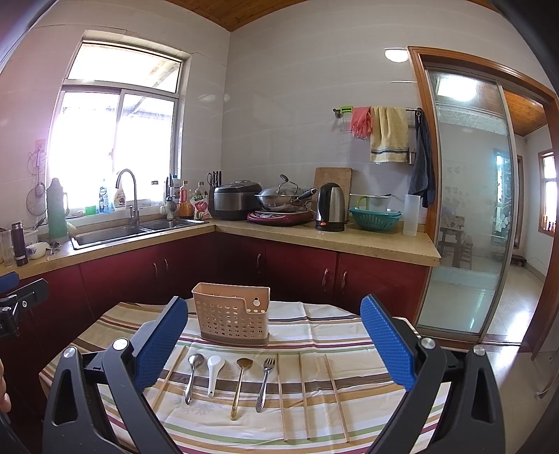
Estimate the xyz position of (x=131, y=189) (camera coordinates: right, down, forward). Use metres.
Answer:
(-1.016, -0.358, 1.263)

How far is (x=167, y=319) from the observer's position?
3.61 inches

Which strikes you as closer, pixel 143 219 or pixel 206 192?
pixel 143 219

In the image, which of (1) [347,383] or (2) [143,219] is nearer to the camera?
(1) [347,383]

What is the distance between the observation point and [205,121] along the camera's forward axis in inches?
65.82

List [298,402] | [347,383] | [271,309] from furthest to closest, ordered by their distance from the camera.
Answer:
[271,309], [347,383], [298,402]

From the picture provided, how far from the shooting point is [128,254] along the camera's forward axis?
782mm

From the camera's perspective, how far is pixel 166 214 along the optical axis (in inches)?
56.11

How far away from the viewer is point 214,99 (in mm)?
1682

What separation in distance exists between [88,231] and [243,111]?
1.581m

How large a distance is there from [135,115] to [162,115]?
0.900ft

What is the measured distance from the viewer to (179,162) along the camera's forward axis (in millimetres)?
1566

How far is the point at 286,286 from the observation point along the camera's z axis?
100.6 cm

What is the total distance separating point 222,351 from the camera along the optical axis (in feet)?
1.549

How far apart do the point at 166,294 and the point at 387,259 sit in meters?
1.024

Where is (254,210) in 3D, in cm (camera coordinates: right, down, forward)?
(-12.1, -18.7, 137.7)

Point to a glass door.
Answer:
(467, 195)

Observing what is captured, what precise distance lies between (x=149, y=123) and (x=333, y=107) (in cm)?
142.5
